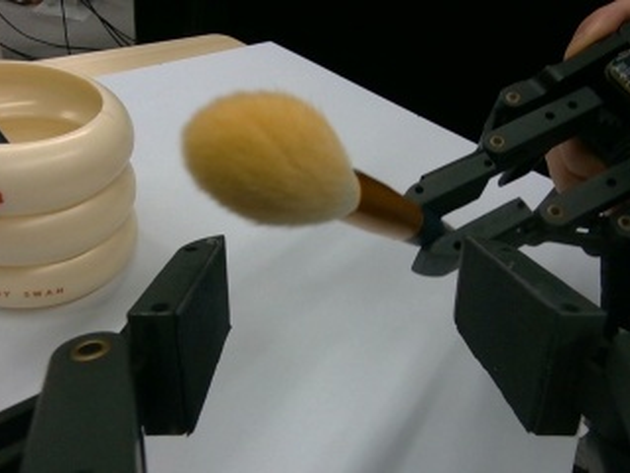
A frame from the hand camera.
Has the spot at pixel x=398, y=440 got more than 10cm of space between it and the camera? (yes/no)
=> yes
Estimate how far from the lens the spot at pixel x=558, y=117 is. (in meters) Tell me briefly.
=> From the viewpoint of this photo, the spot at pixel x=558, y=117 is 0.165m away.
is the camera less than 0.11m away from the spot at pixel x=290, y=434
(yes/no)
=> no
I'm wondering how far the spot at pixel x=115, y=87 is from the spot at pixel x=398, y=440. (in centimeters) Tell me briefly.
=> The estimated distance from the spot at pixel x=115, y=87 to the spot at pixel x=398, y=440 is 40.4cm.
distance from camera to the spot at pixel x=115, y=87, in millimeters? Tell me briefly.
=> The camera is separated from the spot at pixel x=115, y=87 by 421mm.
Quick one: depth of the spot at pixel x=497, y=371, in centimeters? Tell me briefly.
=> The z-distance from the camera to the spot at pixel x=497, y=371 is 8.5cm.
